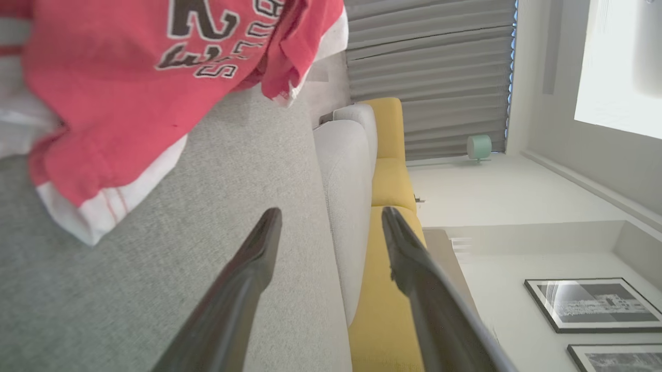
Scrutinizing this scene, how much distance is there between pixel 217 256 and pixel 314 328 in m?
0.20

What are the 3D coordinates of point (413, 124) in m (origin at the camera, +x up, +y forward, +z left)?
(1.042, 3.627, -1.187)

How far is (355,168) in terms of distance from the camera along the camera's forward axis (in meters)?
0.96

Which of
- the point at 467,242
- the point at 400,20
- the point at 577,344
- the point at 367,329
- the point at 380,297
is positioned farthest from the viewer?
the point at 400,20

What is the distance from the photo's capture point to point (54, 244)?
3.44 inches

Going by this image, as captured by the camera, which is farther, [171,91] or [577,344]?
[577,344]

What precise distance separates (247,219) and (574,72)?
3650 millimetres

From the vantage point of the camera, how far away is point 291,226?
27.2 centimetres

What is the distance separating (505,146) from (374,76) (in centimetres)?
208.3

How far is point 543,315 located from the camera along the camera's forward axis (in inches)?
57.47

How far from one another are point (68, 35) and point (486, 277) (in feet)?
7.28

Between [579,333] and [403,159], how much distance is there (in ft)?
6.78

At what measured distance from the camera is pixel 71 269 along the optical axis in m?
0.09

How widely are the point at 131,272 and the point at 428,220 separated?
2246 millimetres

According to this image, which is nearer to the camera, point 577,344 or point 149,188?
point 149,188

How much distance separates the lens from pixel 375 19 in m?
3.17

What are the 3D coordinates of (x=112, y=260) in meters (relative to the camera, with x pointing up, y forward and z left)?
(-0.027, 0.106, 0.095)

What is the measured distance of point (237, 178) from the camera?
0.19 meters

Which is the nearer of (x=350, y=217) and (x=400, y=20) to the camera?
(x=350, y=217)

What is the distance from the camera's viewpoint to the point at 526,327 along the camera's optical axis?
1.41 meters

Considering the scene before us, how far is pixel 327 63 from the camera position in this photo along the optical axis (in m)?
2.19

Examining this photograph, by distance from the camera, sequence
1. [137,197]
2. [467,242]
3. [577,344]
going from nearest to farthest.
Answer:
[137,197] < [577,344] < [467,242]

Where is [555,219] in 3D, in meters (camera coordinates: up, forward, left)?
(-0.173, 1.875, -1.718)
